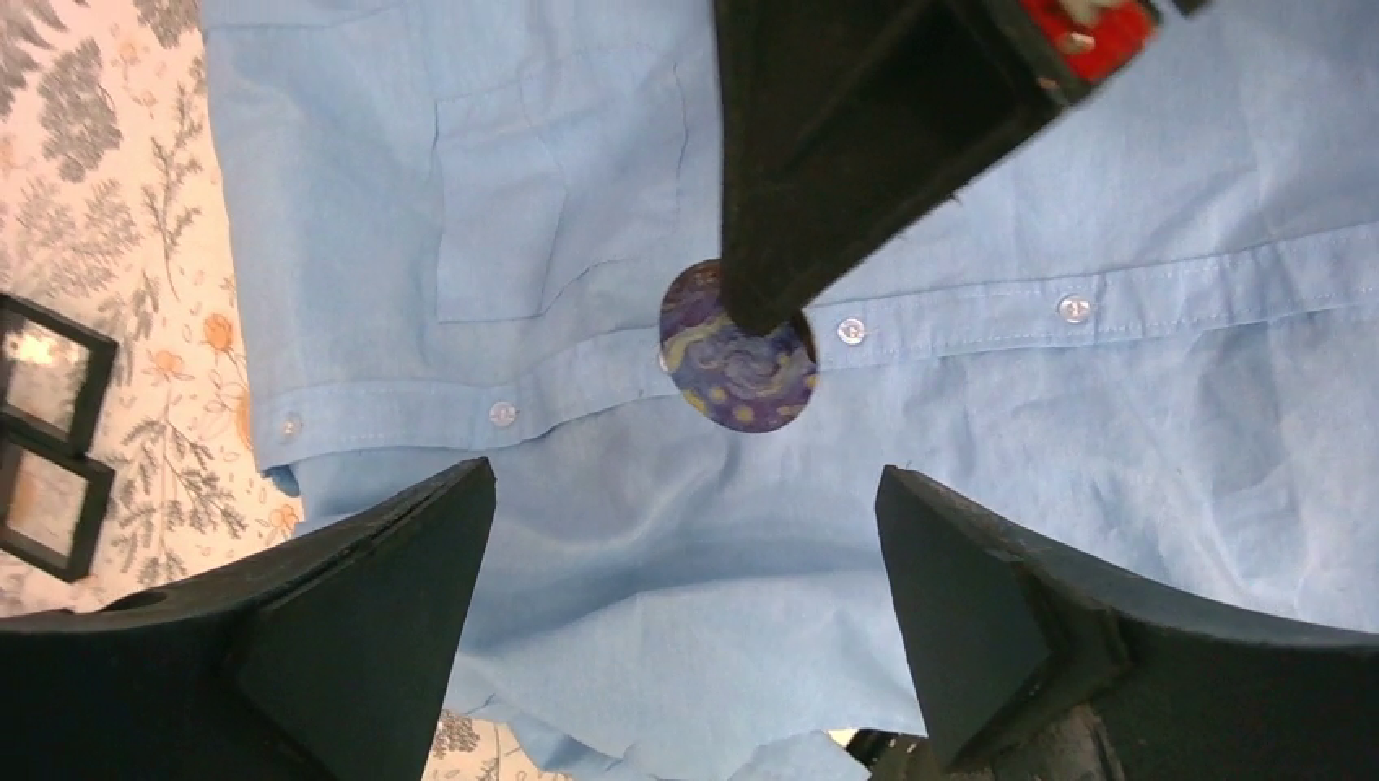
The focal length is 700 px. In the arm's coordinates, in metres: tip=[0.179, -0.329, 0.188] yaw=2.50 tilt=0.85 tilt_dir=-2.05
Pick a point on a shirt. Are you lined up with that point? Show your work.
Shirt: at (1098, 345)
Where the gripper would land, going straight down: (748, 430)
Error right in the image: about 0.142 m
Error up in the image: about 0.037 m
Image right, in the arm's axes = (cos(yaw), sin(yaw)) = (cos(2.50), sin(2.50)) = (-0.801, 0.598)
Image up, in the arm's axes = (-sin(yaw), cos(yaw)) = (-0.598, -0.801)
Move = error right * image right + error up * image up = 0.142 * (-0.801, 0.598) + 0.037 * (-0.598, -0.801) = (-0.136, 0.055) m
Goal = tip + move = (0.179, -0.329) + (-0.136, 0.055) = (0.043, -0.274) m
Length of the move = sqrt((-0.136)^2 + 0.055^2) = 0.147 m
Lined up (within 0.02 m)? 0.147 >= 0.02, so no
